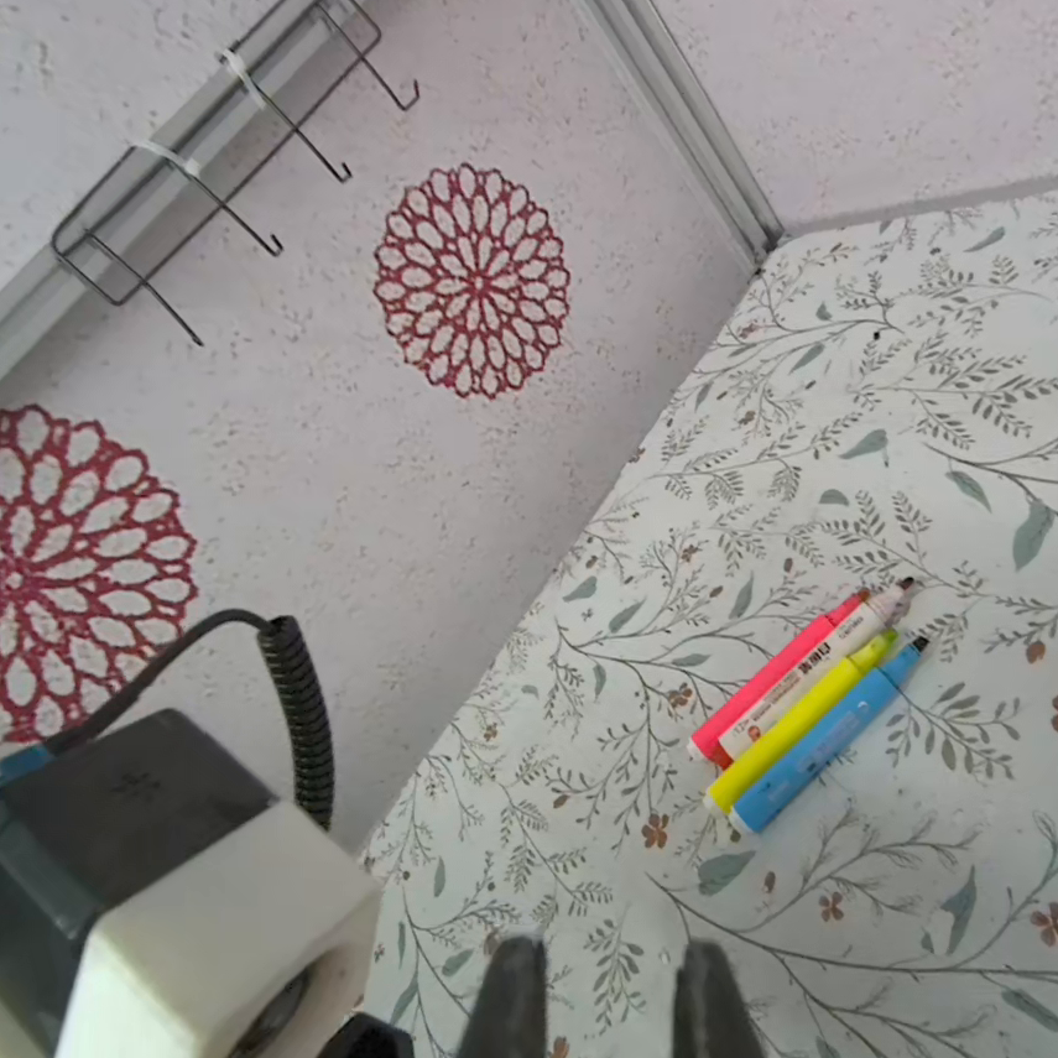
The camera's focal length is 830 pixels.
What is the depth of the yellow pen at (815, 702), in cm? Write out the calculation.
True size ≈ 11.9 cm
Edges: (712, 804), (890, 630)
Apparent size = sqrt((890 - 712)^2 + (804 - 630)^2) = 249 px
Depth = focal length * true size / apparent size = 830 * 11.9 / 249 = 39.7 cm
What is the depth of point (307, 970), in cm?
11.0
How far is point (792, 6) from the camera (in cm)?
60.9
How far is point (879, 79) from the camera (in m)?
0.61
